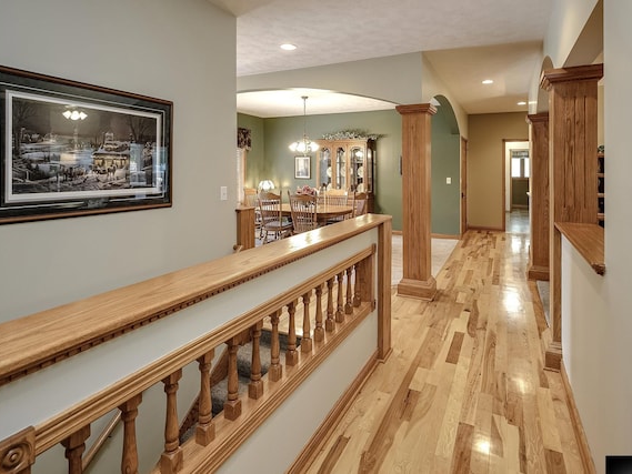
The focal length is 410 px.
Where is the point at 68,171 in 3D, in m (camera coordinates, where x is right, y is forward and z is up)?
(-1.21, 2.04, 0.32)

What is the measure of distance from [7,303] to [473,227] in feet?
28.1

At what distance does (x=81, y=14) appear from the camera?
2069 mm

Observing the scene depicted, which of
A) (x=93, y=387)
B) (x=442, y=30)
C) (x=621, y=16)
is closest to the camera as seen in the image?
(x=93, y=387)

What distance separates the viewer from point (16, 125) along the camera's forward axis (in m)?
1.81

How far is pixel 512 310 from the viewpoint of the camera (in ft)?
12.4

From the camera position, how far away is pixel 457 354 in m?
2.88

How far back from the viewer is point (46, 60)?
1920mm

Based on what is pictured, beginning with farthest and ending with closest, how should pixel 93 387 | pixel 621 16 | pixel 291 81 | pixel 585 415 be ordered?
pixel 291 81
pixel 585 415
pixel 621 16
pixel 93 387

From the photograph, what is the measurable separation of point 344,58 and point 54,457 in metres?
4.09

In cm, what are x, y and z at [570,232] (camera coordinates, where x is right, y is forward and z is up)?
(140, 221, 2)

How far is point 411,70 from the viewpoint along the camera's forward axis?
4.18m

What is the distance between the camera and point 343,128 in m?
8.86

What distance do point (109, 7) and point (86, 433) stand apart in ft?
7.25

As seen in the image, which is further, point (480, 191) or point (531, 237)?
point (480, 191)

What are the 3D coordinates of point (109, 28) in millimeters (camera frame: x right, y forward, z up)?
(-1094, 2209, 1108)

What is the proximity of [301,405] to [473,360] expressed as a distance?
5.13 feet

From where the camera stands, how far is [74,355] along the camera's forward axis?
795 mm

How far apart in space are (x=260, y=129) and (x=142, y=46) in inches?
288

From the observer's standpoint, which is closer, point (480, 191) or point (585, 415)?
point (585, 415)

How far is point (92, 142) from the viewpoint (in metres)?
2.15

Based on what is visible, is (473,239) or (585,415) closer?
(585,415)

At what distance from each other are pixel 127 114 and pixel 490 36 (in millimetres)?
3186
